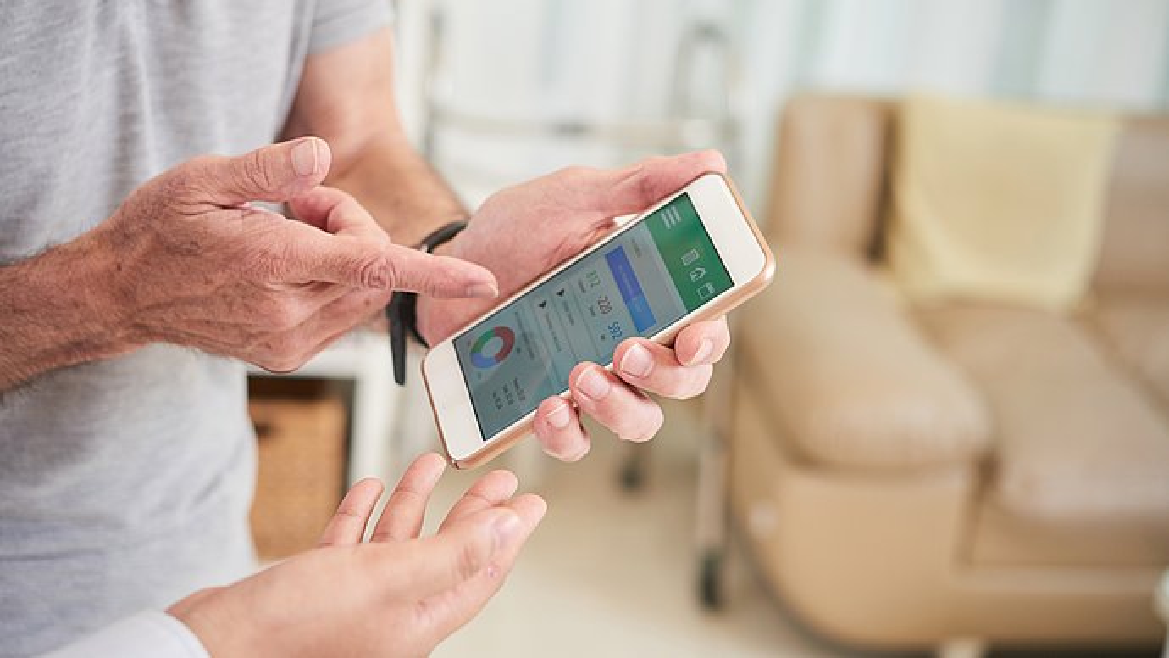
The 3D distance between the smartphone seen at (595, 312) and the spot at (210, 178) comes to seven inches.
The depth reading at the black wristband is thirty-one inches.
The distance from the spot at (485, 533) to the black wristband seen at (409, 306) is eight inches.
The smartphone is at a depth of thirty inches.
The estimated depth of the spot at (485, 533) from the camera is twenty-four inches.
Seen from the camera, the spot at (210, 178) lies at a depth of twenty-five inches.
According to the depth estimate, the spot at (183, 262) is twenty-six inches from the camera.
